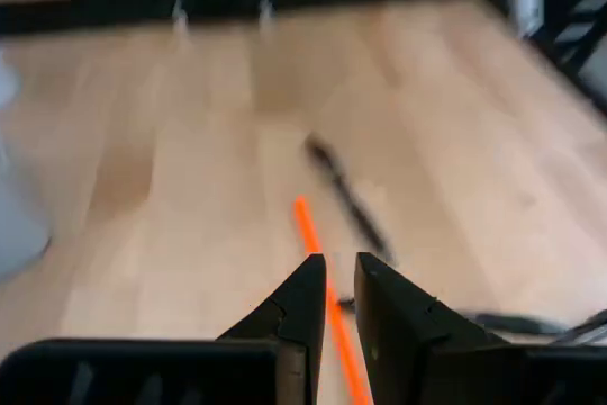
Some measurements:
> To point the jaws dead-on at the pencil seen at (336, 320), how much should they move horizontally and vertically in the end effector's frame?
Right by 0.3 in, then down by 3.6 in
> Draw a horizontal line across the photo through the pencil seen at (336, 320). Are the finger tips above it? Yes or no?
Yes
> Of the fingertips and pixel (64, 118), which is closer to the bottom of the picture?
The fingertips
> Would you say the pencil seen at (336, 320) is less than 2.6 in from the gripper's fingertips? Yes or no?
No
